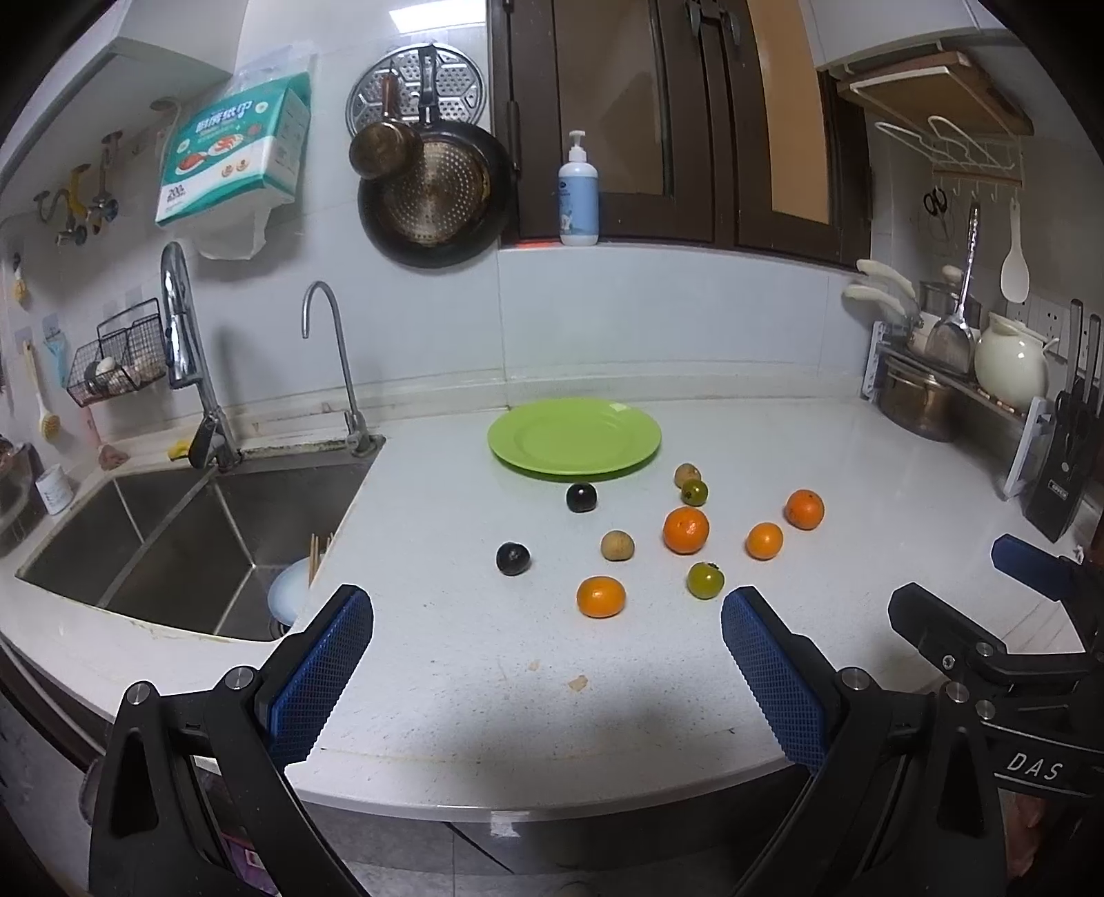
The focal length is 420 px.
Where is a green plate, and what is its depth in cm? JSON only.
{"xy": [553, 437], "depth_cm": 55.3}
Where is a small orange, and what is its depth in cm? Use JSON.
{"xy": [684, 528], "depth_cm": 34.2}
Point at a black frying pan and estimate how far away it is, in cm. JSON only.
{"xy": [431, 216], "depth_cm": 48.6}
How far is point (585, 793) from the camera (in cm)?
18.3
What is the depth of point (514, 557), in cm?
33.5
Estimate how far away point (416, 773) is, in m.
0.191
